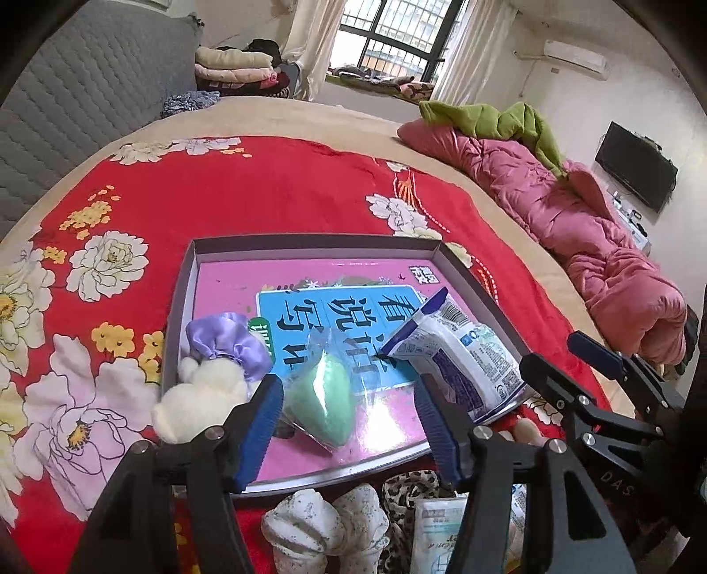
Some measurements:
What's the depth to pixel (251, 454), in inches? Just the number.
3.0
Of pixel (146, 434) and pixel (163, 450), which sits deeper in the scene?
pixel (146, 434)
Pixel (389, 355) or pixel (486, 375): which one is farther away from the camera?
pixel (389, 355)
